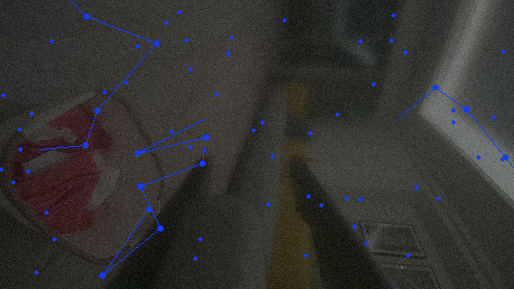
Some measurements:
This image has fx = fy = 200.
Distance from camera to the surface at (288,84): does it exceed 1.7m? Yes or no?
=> Yes.
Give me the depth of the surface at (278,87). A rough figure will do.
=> Depth: 3.3m.
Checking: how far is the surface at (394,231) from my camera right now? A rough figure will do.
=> 2.4m.
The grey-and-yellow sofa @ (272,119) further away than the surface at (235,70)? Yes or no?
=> Yes.
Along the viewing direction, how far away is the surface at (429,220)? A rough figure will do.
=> Estimated at 2.4m.
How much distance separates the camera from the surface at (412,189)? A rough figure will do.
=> I'd estimate 2.6m.
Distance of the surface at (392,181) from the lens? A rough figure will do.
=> Roughly 2.8m from the viewpoint.
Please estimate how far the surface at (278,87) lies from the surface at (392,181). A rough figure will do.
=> About 2.2m apart.
